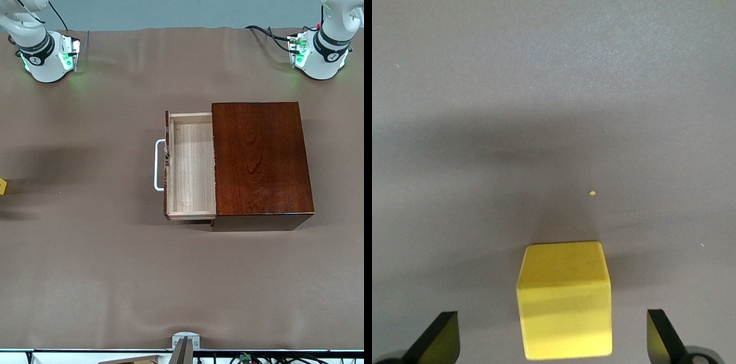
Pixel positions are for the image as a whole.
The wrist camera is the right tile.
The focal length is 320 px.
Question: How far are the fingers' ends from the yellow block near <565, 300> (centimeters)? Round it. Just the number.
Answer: 1

